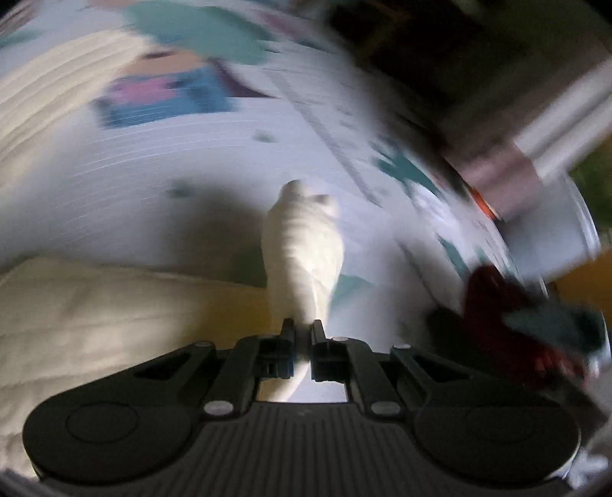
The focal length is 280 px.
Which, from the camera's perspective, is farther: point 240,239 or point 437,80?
point 437,80

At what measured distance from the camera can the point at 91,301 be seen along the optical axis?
15.9 centimetres

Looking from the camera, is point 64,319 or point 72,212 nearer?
point 64,319

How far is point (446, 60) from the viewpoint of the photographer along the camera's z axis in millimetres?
888

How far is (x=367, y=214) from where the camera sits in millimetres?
406

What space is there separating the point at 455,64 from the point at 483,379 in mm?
1326

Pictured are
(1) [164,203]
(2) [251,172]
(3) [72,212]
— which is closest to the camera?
(3) [72,212]

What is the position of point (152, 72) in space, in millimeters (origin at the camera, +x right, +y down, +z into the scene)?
(-215, -267, 297)

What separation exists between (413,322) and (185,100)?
0.428 m

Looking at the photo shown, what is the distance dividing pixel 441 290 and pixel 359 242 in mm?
191

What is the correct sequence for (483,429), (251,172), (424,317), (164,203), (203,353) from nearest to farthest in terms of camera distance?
1. (483,429)
2. (203,353)
3. (164,203)
4. (251,172)
5. (424,317)

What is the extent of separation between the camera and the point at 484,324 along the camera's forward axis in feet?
0.893

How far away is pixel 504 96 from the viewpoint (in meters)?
0.494

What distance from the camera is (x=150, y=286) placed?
0.193 m

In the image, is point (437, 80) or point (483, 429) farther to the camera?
point (437, 80)

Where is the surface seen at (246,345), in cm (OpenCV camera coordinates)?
(-1.9, 2.8, 9.2)

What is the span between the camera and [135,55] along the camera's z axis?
293mm

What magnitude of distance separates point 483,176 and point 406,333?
448 millimetres

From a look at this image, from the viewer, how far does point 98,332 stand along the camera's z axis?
0.507ft

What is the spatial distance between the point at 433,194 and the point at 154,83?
23.28 inches

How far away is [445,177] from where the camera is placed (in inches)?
27.77

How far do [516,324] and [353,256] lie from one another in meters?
0.216

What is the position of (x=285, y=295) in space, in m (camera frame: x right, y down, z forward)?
(-0.010, 0.018, 0.146)
